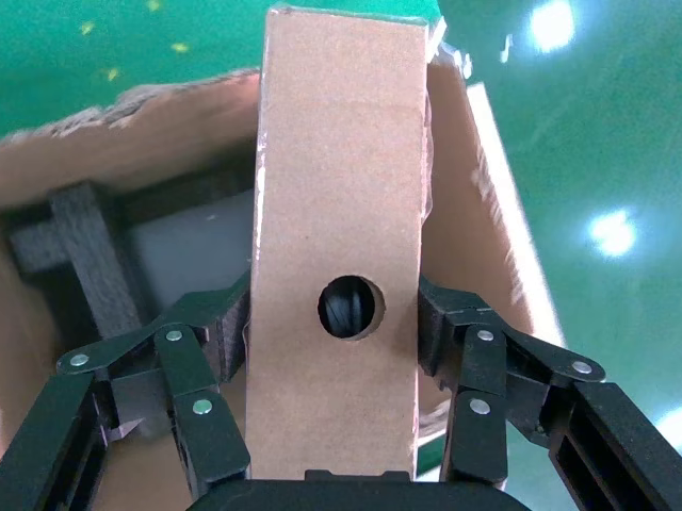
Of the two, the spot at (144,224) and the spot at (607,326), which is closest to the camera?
The closer one is the spot at (144,224).

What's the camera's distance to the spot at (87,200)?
Approximately 41.5 cm.

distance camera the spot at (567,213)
I'd estimate 59.6 cm.

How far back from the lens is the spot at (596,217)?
Estimated at 60.5 cm.

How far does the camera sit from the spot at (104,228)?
The depth is 42.0 cm.

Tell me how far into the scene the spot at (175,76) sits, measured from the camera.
It's 48.1 cm away.

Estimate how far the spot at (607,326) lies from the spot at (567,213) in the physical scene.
About 15.9 cm.

